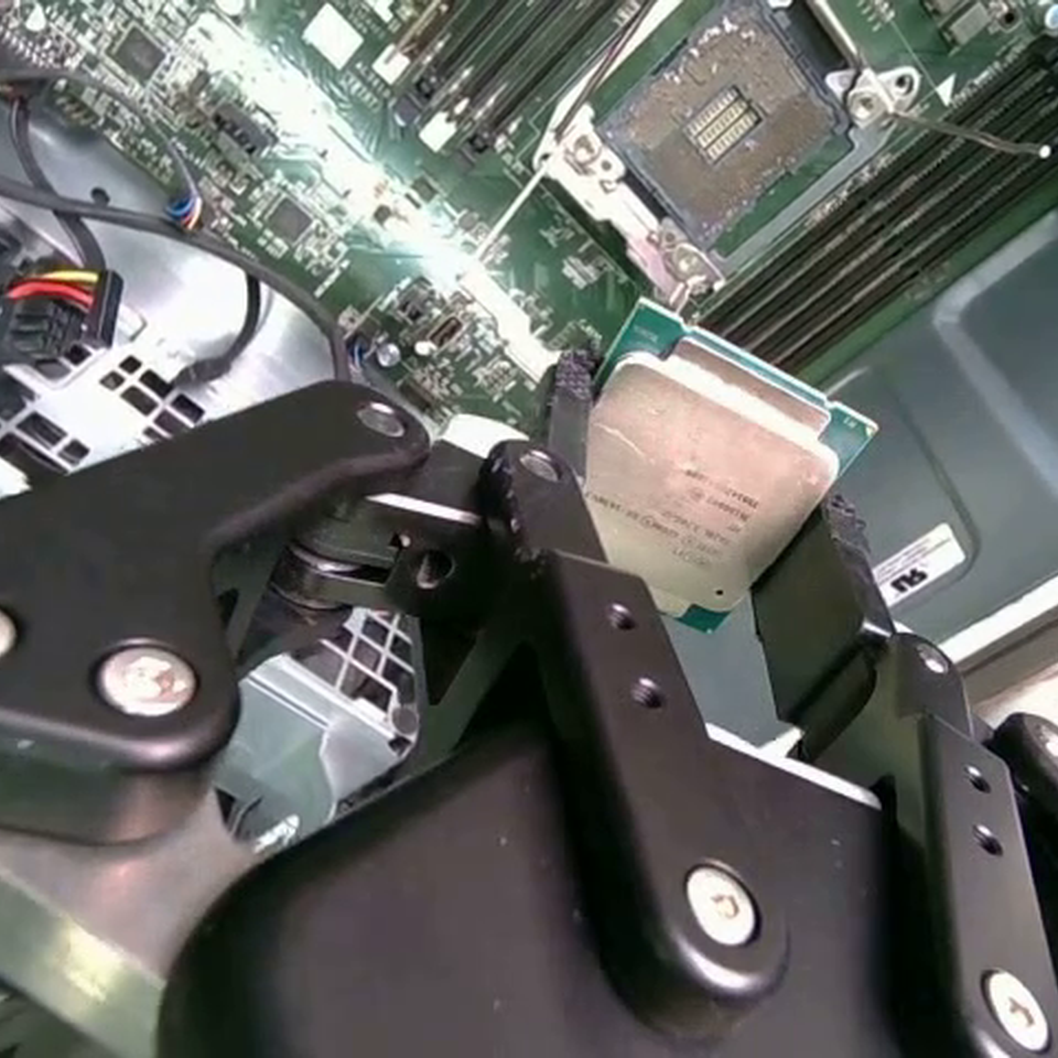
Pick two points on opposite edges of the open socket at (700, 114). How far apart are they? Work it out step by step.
Physical size ~ 6.8 cm
Edges: (641, 49), (794, 217)
Size in the image = sqrt((794 - 641)**2 + (217 - 49)**2) = 227 px
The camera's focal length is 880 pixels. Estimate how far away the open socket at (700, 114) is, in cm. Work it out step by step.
Depth = focal length * physical size / size in the image = 880 * 6.8 / 227 = 26.4 cm
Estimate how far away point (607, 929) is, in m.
0.06
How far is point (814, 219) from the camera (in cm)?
27.9
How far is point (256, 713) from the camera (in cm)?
29.3
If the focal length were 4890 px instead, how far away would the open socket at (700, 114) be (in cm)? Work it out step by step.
Depth = focal length * physical size / size in the image = 4890 * 6.8 / 227 = 146.5 cm
